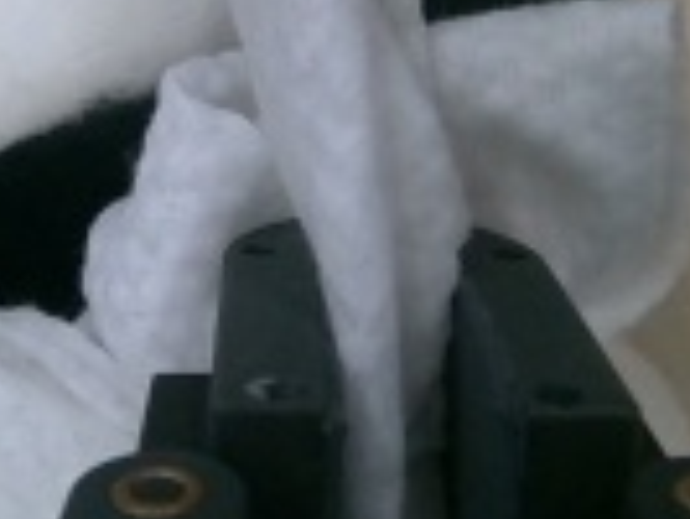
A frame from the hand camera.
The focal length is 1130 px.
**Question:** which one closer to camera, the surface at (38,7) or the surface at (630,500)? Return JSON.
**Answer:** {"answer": "surface at (630,500)"}

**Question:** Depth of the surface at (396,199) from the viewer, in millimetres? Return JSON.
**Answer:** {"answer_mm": 90}

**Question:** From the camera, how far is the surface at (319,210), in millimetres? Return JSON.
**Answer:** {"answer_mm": 88}

